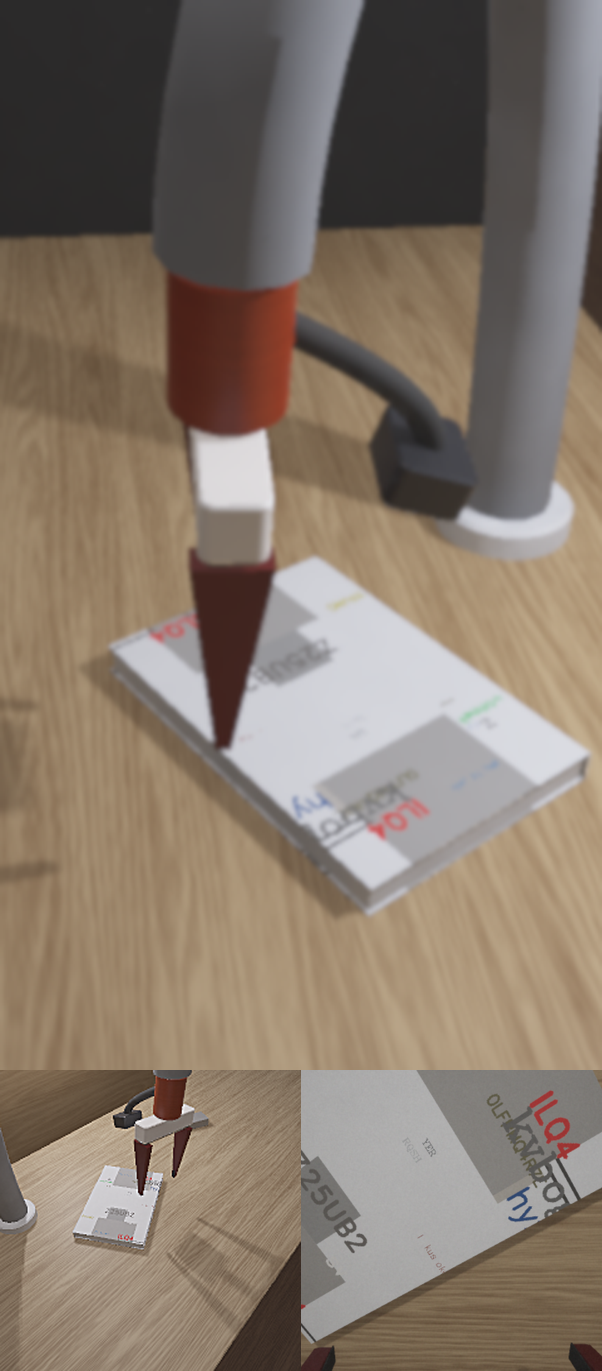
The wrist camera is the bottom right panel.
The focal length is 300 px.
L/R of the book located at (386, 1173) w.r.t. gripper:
left
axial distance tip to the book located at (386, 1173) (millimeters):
64
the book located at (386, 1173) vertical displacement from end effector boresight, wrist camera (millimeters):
up 61
